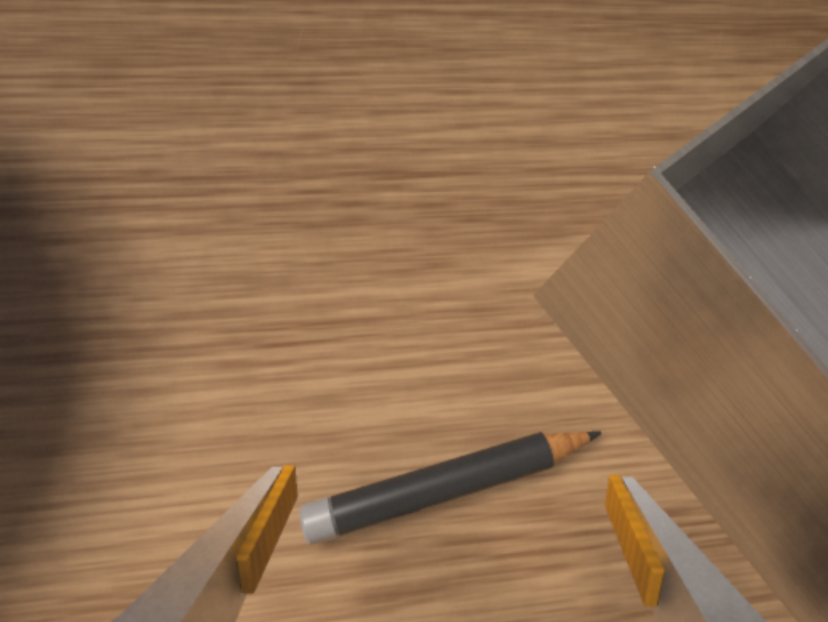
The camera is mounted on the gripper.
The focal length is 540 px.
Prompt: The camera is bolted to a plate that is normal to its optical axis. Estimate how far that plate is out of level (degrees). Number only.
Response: 15

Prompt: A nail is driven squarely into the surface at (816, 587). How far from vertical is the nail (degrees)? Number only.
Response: 90

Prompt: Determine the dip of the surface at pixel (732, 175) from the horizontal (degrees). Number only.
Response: 0

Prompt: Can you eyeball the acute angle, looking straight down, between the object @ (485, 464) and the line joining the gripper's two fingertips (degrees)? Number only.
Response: 18

